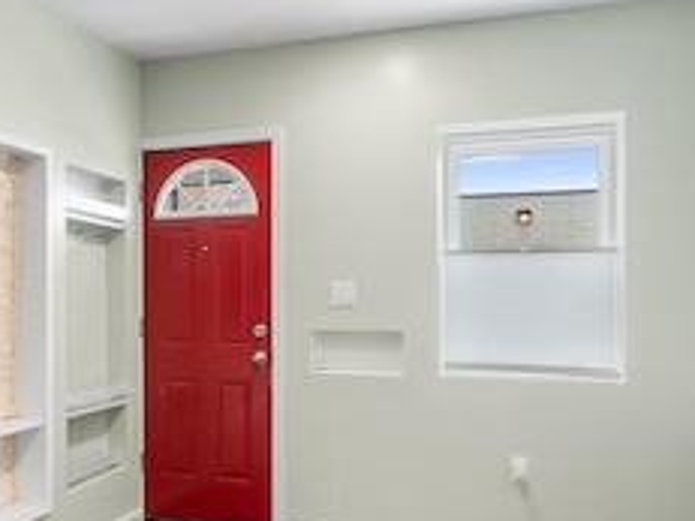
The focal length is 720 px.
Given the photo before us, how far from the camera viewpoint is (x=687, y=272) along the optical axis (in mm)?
3416

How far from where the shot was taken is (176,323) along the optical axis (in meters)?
3.96

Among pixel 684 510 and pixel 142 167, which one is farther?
pixel 142 167

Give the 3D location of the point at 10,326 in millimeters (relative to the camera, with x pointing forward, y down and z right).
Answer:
(3096, 307, -1548)

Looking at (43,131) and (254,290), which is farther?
(254,290)

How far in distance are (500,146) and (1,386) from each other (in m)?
2.63

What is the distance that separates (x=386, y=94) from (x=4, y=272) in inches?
80.8

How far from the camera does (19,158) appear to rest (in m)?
3.13

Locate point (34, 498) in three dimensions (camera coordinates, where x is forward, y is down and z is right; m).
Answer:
(3.04, 1.08, -1.43)

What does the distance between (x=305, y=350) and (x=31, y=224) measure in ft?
4.96

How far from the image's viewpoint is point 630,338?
3.45 meters

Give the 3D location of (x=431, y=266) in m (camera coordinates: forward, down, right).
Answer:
(3.66, 0.05, 0.39)

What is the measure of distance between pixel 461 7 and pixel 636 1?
2.57 ft

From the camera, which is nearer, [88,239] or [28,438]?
[28,438]

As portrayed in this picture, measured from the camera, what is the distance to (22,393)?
10.1 ft

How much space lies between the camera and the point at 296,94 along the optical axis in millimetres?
3856

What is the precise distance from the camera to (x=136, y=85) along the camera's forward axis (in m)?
4.04

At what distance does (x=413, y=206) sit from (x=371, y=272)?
0.40 metres

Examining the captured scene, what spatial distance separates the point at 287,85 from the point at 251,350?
143cm

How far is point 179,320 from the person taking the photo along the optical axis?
156 inches

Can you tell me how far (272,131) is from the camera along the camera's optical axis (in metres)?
3.86
